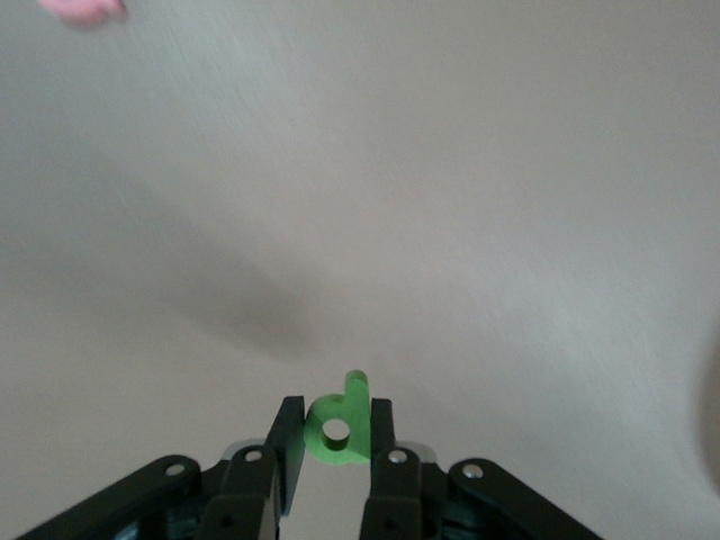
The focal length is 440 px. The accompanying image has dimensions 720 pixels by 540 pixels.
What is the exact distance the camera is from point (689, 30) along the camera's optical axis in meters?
0.202

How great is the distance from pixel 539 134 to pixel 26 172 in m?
0.245

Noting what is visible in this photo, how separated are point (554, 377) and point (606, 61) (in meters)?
0.157

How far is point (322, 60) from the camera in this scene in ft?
0.657

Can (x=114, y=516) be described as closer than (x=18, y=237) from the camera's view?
Yes

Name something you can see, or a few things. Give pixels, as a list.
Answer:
- small green letter (340, 423)

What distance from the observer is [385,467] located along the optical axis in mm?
114

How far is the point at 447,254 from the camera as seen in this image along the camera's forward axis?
216 millimetres

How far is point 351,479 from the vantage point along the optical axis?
0.773 ft

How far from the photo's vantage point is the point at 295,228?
213mm

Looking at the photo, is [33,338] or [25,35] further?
[33,338]

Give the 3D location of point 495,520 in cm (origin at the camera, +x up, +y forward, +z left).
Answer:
(-5.4, 9.6, -2.9)

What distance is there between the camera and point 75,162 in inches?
8.08

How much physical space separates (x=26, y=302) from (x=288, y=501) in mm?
178

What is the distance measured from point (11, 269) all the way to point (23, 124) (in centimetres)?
7.0

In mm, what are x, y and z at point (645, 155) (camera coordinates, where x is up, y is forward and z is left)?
(58, 211, -137)

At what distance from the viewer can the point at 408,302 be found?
220 millimetres

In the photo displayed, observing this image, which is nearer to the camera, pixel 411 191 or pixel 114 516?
pixel 114 516
